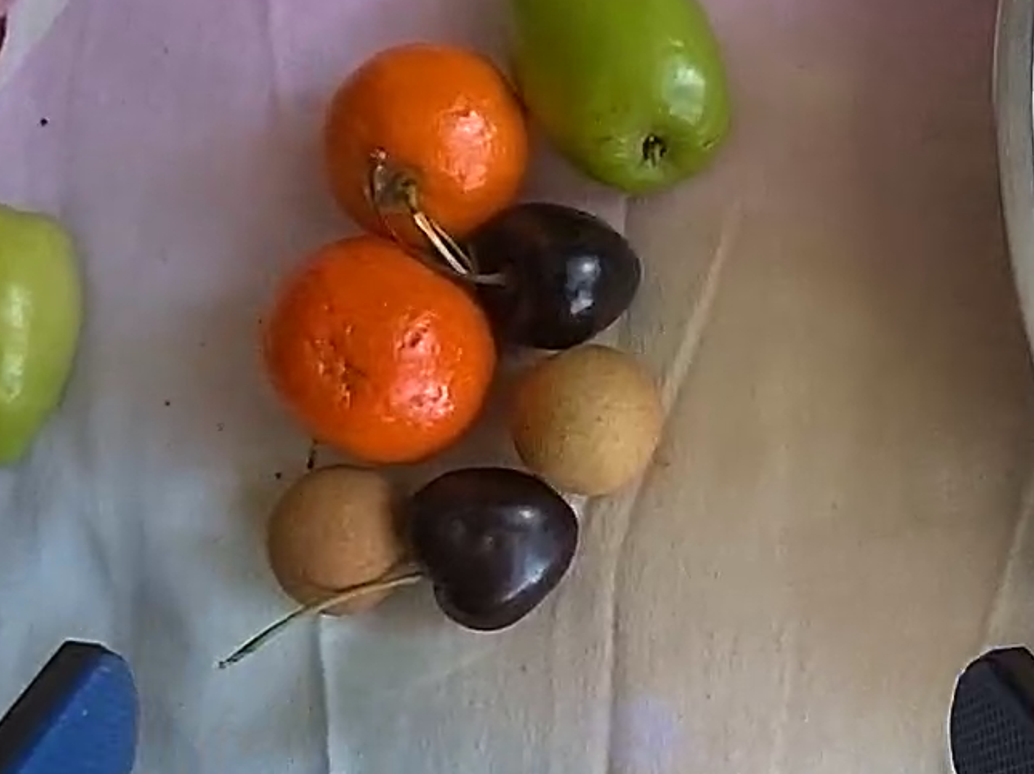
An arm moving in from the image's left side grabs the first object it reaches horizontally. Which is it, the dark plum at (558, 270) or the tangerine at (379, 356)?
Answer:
the tangerine
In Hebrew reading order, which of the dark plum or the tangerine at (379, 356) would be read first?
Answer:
the dark plum
